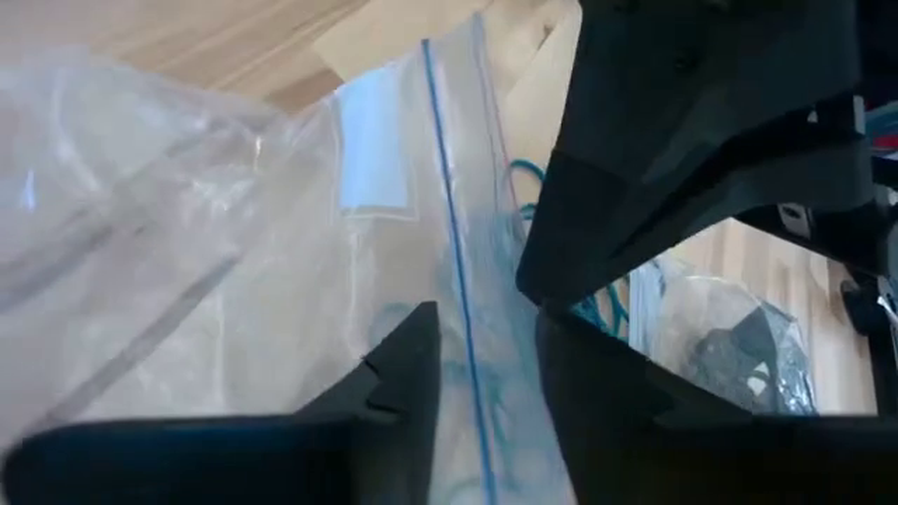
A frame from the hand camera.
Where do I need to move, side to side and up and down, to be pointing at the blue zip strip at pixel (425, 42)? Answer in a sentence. To aim the arm at the blue zip strip at pixel (425, 42), jog it 2.3cm left and 7.5cm up.
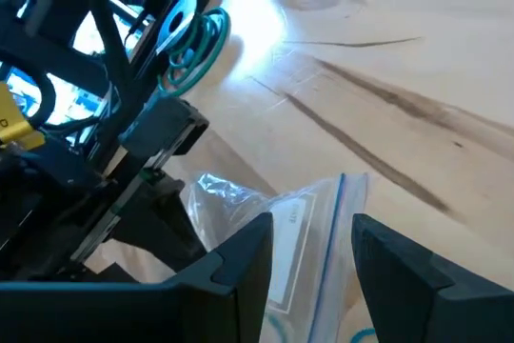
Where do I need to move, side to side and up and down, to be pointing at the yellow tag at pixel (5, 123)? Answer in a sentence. To aim the arm at the yellow tag at pixel (5, 123), jog it 13.5cm left and 3.0cm up.
